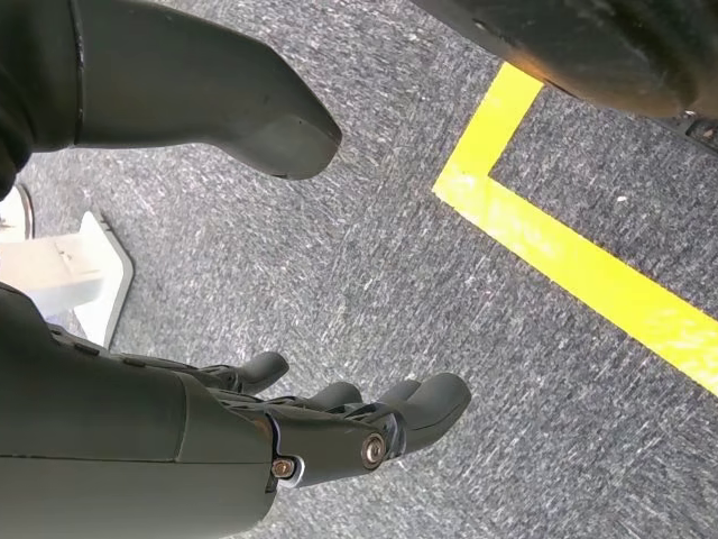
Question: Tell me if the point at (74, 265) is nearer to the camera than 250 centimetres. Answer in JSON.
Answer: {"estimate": true}

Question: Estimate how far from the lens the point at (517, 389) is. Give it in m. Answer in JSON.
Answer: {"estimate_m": 0.651}

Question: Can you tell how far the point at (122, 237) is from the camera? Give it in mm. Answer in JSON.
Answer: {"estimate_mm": 1262}

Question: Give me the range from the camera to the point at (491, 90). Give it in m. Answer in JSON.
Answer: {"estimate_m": 0.649}

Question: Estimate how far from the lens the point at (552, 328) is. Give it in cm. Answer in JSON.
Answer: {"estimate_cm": 61.9}

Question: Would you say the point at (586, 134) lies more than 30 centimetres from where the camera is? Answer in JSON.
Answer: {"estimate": true}

